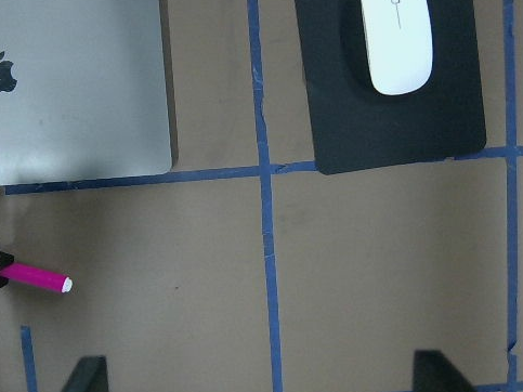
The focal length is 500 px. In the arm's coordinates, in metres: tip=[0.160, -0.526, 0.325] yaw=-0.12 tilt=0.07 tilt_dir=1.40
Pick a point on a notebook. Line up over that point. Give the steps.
Notebook: at (18, 61)
Going straight down, the gripper lands at: (232, 227)
Gap right in the image ≈ -0.196 m
Gap up in the image ≈ 0.161 m
Image right, in the arm's axes = (cos(yaw), sin(yaw)) = (cos(-0.12), sin(-0.12)) = (0.993, -0.120)
Image up, in the arm's axes = (-sin(yaw), cos(yaw)) = (0.120, 0.993)
Move = gap right × image right + gap up × image up = -0.196 × (0.993, -0.120) + 0.161 × (0.120, 0.993) = (-0.175, 0.183) m
New position = tip + move = (0.160, -0.526) + (-0.175, 0.183) = (-0.015, -0.343) m
Distance to move = √((-0.175)² + 0.183²) = 0.253 m
Lined up before the move (within 0.02 m)? 0.253 ≥ 0.02, so no
